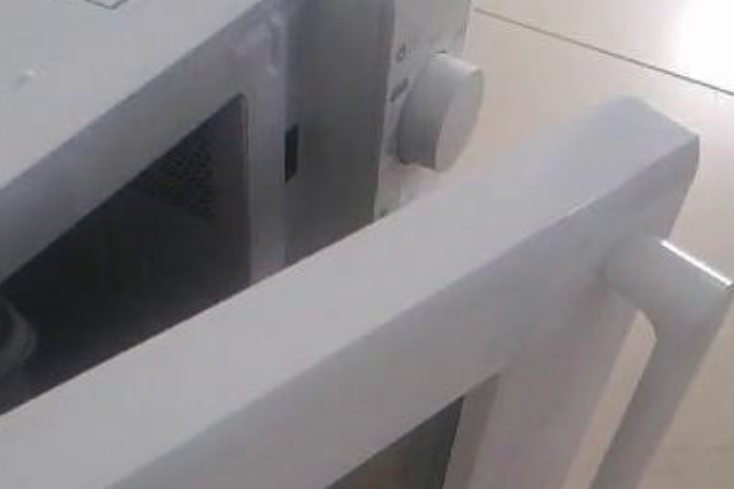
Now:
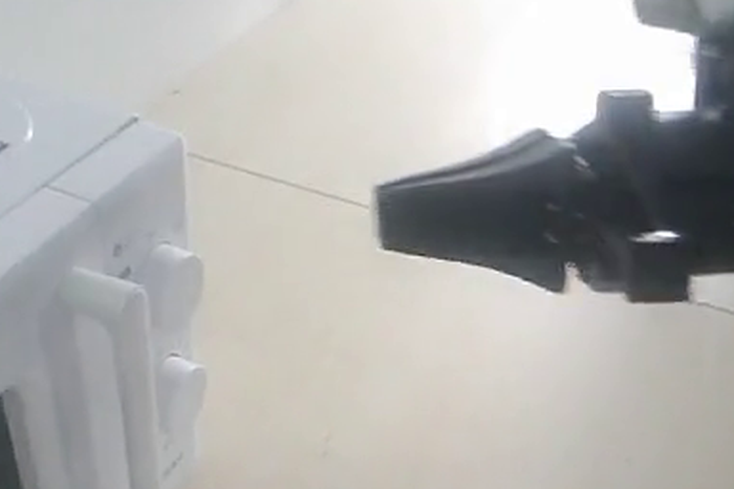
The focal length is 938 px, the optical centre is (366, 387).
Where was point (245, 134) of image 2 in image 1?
out of view
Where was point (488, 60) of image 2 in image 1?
out of view
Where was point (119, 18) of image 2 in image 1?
out of view
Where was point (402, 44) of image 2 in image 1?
out of view
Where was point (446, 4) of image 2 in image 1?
out of view
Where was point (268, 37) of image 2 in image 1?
out of view
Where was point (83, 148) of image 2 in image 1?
out of view
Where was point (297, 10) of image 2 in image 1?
out of view
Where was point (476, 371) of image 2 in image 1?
out of view
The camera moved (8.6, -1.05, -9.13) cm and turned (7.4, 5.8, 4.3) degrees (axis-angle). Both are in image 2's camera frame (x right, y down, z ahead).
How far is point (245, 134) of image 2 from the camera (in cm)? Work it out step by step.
In image 1: out of view, so can't triangulate
Depth ≈ 98.4 cm
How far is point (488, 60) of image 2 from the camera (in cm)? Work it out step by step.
In image 1: out of view, so can't triangulate
Depth ≈ 118.2 cm
